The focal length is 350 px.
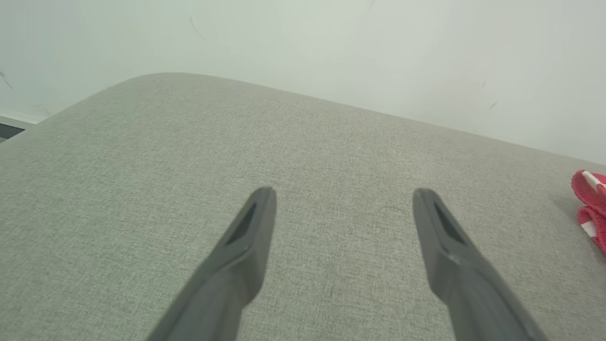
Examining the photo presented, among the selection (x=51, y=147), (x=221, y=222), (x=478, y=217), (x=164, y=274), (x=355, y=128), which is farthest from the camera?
(x=355, y=128)

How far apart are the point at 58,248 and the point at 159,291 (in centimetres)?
7.8

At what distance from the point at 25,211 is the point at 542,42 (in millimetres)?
729

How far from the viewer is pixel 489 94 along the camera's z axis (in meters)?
0.617

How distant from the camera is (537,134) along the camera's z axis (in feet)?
2.070

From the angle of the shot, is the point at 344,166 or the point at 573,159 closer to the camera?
the point at 344,166

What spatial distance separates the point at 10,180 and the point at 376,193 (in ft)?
0.970

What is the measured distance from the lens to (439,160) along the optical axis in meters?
0.361

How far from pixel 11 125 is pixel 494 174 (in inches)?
39.27

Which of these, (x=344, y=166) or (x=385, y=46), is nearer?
(x=344, y=166)

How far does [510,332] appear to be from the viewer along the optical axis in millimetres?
58

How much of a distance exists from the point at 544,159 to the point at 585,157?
34.2 centimetres

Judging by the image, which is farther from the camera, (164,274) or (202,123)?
(202,123)

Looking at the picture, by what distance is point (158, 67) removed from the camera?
71.8 centimetres

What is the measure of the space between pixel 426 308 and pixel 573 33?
1.966 ft

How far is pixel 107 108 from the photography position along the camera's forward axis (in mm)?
398

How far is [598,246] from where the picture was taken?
27.1cm

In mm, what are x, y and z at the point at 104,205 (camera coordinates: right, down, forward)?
(-146, 26, 260)

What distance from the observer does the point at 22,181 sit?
0.277 meters

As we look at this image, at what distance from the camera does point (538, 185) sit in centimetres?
34.6

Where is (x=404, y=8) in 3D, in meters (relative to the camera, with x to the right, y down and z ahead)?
(0.175, -0.278, 0.580)

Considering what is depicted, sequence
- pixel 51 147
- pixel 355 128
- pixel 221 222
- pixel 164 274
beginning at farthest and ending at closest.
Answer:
pixel 355 128, pixel 51 147, pixel 221 222, pixel 164 274

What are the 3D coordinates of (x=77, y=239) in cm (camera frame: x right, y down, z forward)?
(-15.0, 4.6, 23.4)
